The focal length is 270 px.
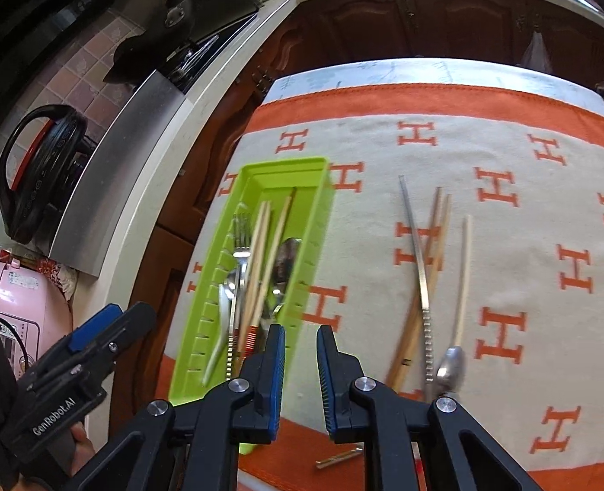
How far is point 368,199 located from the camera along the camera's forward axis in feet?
0.911

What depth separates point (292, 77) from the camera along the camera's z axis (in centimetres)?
46.6

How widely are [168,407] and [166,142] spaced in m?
0.404

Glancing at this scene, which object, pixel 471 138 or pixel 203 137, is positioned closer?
pixel 471 138

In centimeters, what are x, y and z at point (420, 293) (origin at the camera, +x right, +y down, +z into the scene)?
(10.5, 4.0, 21.5)

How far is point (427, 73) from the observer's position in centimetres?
32.3

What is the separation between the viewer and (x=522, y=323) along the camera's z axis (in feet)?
0.538

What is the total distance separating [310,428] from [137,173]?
0.423 meters

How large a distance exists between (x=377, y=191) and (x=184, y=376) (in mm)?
297

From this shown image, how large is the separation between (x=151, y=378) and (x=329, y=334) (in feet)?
1.328

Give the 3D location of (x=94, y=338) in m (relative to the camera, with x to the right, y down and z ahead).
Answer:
(-0.118, 0.050, 0.109)

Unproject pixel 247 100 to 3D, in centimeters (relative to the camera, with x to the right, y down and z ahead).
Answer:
(-11.5, -31.4, 50.0)

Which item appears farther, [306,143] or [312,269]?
[306,143]

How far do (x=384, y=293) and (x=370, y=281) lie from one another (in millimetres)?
18

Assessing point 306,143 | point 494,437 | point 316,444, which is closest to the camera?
point 494,437

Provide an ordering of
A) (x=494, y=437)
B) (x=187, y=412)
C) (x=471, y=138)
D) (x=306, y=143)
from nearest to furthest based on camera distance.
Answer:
(x=187, y=412) → (x=494, y=437) → (x=471, y=138) → (x=306, y=143)

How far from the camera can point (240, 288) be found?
0.282 meters

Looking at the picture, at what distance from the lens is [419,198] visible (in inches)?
9.96

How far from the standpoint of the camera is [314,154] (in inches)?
13.35

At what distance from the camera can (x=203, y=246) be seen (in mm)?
362

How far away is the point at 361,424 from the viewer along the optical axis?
0.062 meters

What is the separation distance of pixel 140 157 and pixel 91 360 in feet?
1.194
